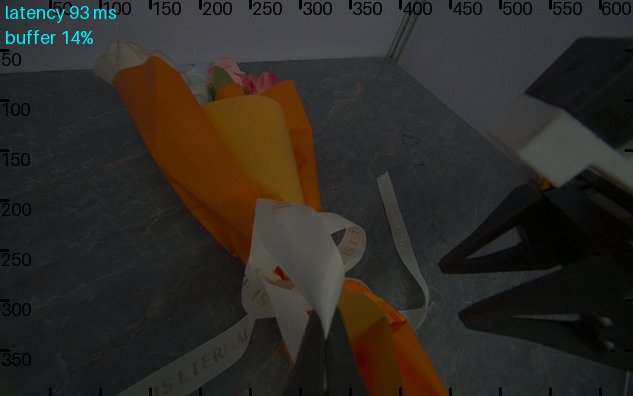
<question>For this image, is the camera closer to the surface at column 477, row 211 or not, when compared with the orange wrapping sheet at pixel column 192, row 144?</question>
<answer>Nope.</answer>
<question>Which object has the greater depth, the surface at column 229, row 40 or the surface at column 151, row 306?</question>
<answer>It's the surface at column 229, row 40.</answer>
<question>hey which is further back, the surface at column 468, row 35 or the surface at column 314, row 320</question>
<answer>I think the surface at column 468, row 35.</answer>
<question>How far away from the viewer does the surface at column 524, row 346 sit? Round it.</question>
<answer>Roughly 26 cm from the viewpoint.</answer>
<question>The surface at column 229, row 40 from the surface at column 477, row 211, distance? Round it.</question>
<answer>Just about 55 cm.</answer>
